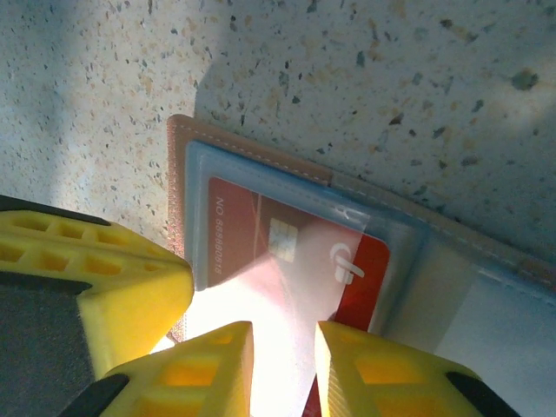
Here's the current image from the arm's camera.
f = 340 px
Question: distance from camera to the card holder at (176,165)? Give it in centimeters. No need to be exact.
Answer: Estimated at 12 centimeters.

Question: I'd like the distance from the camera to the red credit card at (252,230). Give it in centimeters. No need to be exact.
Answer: Somewhere near 11 centimeters.

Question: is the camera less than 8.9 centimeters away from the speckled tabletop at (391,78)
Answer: yes

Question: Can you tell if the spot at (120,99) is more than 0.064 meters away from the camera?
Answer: yes

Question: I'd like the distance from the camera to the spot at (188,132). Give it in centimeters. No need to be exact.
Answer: Its depth is about 11 centimeters.

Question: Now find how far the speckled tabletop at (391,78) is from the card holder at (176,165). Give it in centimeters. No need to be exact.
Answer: 8 centimeters or so.

